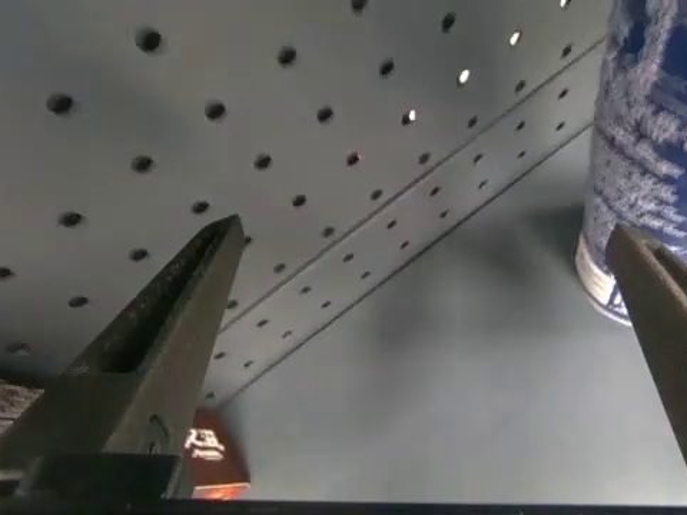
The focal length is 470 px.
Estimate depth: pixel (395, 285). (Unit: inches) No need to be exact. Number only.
10
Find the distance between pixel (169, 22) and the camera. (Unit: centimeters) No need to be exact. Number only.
12
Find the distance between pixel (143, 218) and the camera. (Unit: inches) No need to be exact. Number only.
6
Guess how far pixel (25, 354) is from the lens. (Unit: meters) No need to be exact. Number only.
0.17
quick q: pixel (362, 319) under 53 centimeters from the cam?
Yes
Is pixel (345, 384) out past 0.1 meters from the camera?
Yes
